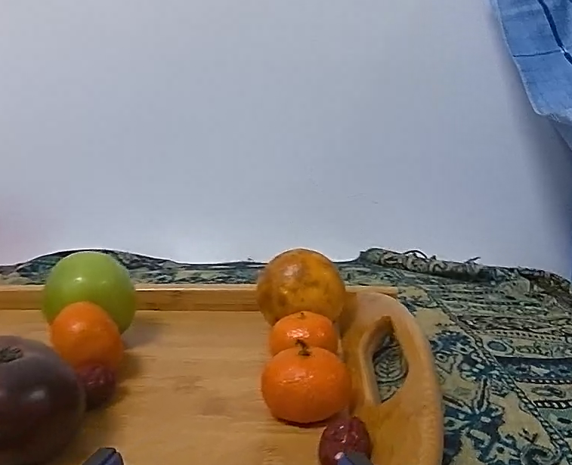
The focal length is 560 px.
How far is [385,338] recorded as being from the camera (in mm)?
320

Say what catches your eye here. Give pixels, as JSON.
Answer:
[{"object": "red date", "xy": [345, 438]}]

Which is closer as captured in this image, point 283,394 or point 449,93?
point 283,394

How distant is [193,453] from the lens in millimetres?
219

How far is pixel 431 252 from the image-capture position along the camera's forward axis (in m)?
0.75

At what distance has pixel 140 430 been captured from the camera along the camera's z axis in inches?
9.33

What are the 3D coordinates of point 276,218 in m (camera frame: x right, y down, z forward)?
(-0.013, -0.018, 0.750)

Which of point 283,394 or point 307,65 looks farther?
point 307,65

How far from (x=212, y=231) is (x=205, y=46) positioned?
251 millimetres

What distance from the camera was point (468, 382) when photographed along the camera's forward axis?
299 millimetres

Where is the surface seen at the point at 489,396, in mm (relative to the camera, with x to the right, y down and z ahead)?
(112, 85, 284)

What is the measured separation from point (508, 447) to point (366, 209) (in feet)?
1.74

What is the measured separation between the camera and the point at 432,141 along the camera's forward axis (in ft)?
2.41

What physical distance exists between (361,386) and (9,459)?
16.7cm

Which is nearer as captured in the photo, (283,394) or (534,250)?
(283,394)

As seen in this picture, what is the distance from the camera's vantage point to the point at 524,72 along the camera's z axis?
651mm

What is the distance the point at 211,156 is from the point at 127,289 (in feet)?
1.43

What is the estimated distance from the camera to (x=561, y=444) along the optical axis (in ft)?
0.77
